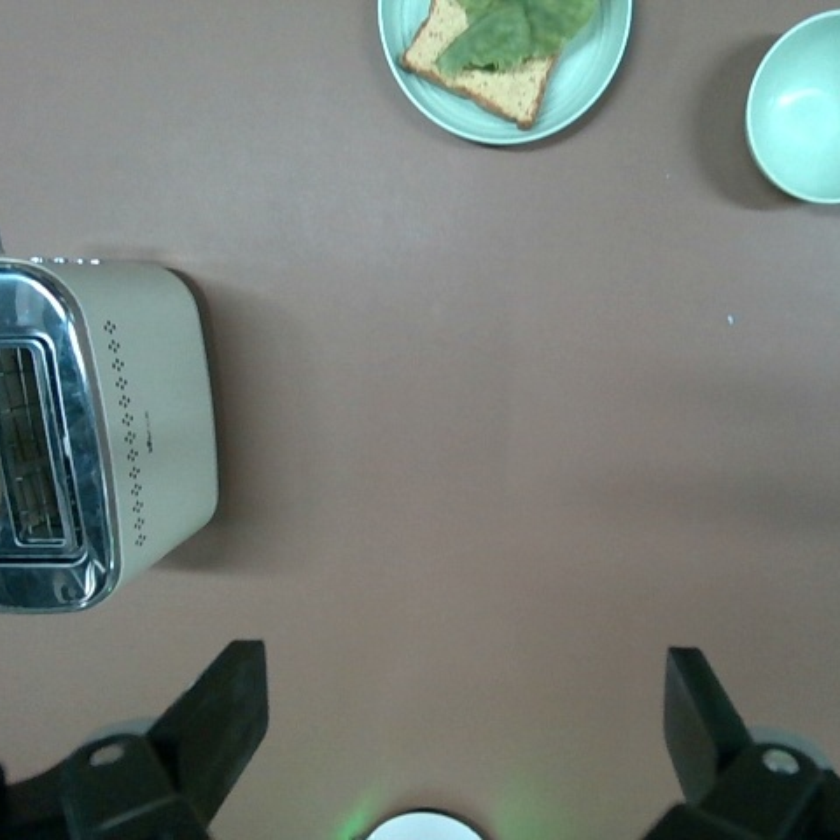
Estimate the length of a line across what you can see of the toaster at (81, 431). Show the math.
Actual size ≈ 25.3 cm
Opposite edges: (81, 259), (81, 608)
Apparent size = 608 - 259 = 349 px
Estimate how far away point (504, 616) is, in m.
0.661
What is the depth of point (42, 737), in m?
0.717
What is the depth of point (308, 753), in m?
0.705
